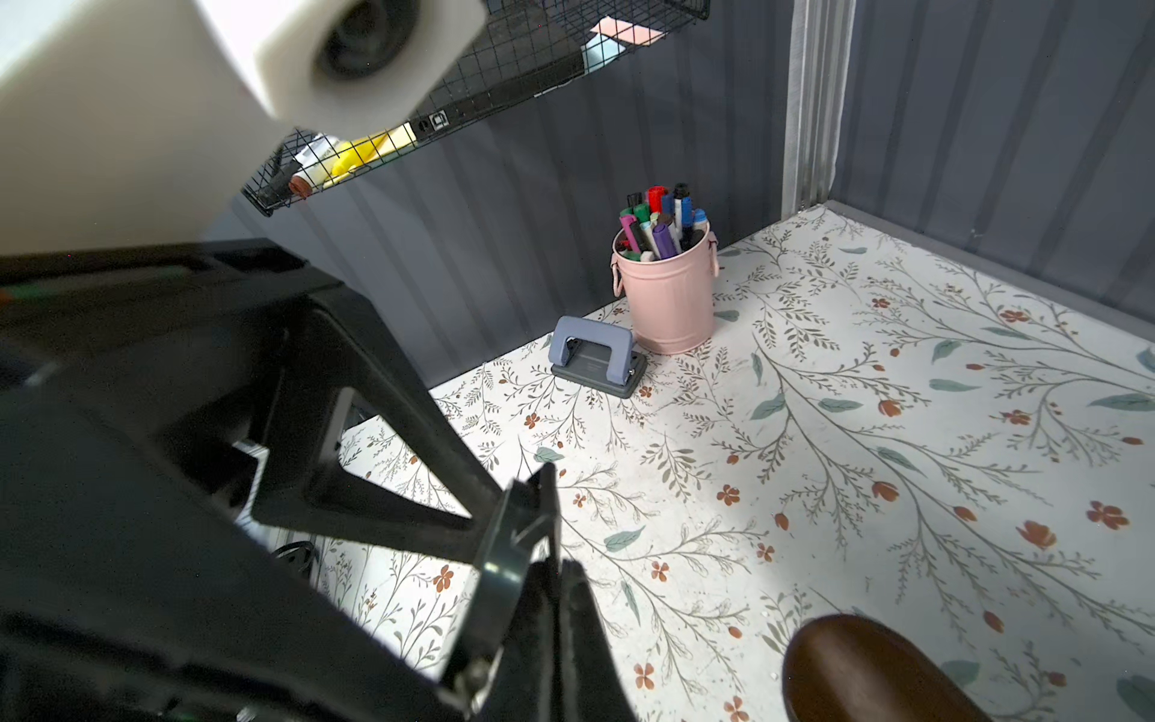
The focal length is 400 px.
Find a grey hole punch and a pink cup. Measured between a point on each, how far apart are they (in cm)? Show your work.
Grey hole punch: at (595, 357), depth ≈ 46.1 cm
Pink cup: at (668, 287), depth ≈ 39.4 cm
Offset across the image ≈ 9.1 cm
Depth offset = 46.1 - 39.4 = 6.7 cm
Straight-line distance = √(offset across the image² + depth offset²) = √(9.1² + 6.7²) = 11.3 cm
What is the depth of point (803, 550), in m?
0.28
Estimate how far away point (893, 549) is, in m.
0.27
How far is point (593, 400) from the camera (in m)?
0.44
